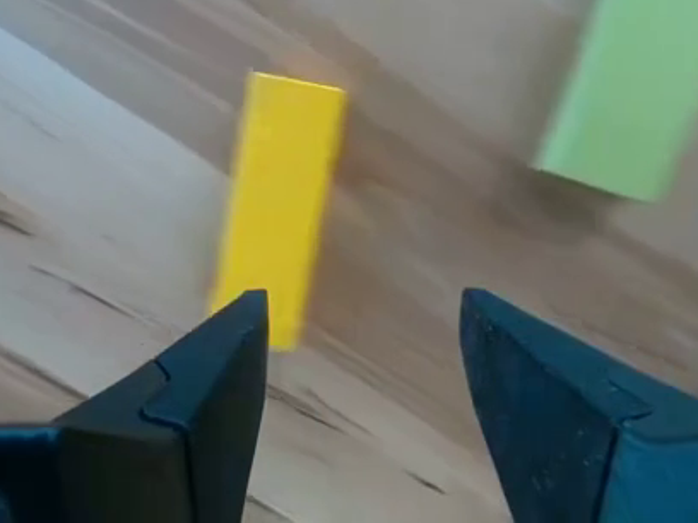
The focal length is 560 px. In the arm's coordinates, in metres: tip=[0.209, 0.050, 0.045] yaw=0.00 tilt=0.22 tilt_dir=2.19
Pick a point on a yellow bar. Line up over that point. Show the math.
Yellow bar: at (291, 127)
Going straight down, the gripper lands at: (379, 243)
Error right in the image: about -0.024 m
Error up in the image: about 0.034 m
Image right, in the arm's axes = (cos(yaw), sin(yaw)) = (cos(0.00), sin(0.00)) = (1.000, 0.000)
Image up, in the arm's axes = (-sin(yaw), cos(yaw)) = (0.000, 1.000)
Move = error right * image right + error up * image up = -0.024 * (1.000, 0.000) + 0.034 * (0.000, 1.000) = (-0.024, 0.034) m
New position = tip + move = (0.209, 0.050) + (-0.024, 0.034) = (0.185, 0.084) m
Length of the move = sqrt((-0.024)^2 + 0.034^2) = 0.042 m
Lined up before moving (within 0.02 m)? 0.042 >= 0.02, so no
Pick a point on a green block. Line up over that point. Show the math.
Green block: at (656, 36)
Going straight down, the gripper lands at: (379, 243)
Error right in the image: about 0.068 m
Error up in the image: about 0.058 m
Image right, in the arm's axes = (cos(yaw), sin(yaw)) = (cos(0.00), sin(0.00)) = (1.000, 0.000)
Image up, in the arm's axes = (-sin(yaw), cos(yaw)) = (0.000, 1.000)
Move = error right * image right + error up * image up = 0.068 * (1.000, 0.000) + 0.058 * (0.000, 1.000) = (0.068, 0.058) m
New position = tip + move = (0.209, 0.050) + (0.068, 0.058) = (0.277, 0.108) m
Length of the move = sqrt(0.068^2 + 0.058^2) = 0.089 m
Lined up before moving (within 0.02 m)? 0.089 >= 0.02, so no
